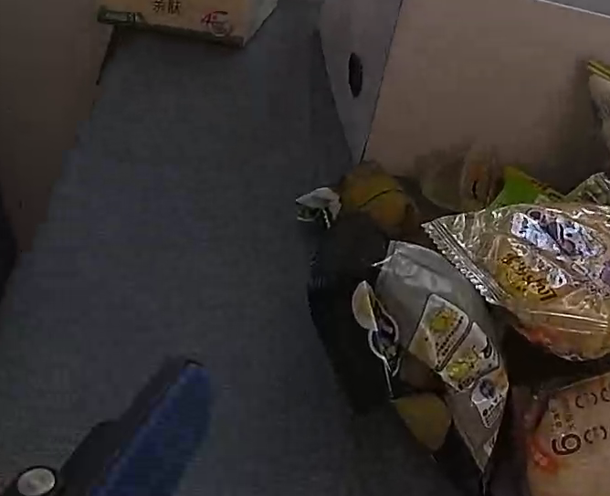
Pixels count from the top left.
Prompt: Order pixel (475, 476) and pixel (600, 192) by distance to the camera: which is closest?
A: pixel (600, 192)
B: pixel (475, 476)
Response: B

Prompt: How far into the scene is pixel (586, 92), counting from the camera?
A: 28 cm
B: 17 cm
C: 11 cm
D: 47 cm
Response: A

Prompt: Can you tell how far pixel (107, 196) is from the camera?
A: 18 cm
B: 7 cm
C: 28 cm
D: 11 cm
Response: C

Prompt: Estimate the true distance between pixel (562, 275) and pixel (600, 192).
A: 15 cm
B: 7 cm
Response: B

Prompt: I'd like the distance from the camera to pixel (343, 63).
A: 23 cm
B: 52 cm
C: 34 cm
Response: C

Prompt: camera to pixel (117, 110) distance pls
A: 67 cm
B: 47 cm
C: 33 cm
D: 24 cm
Response: C

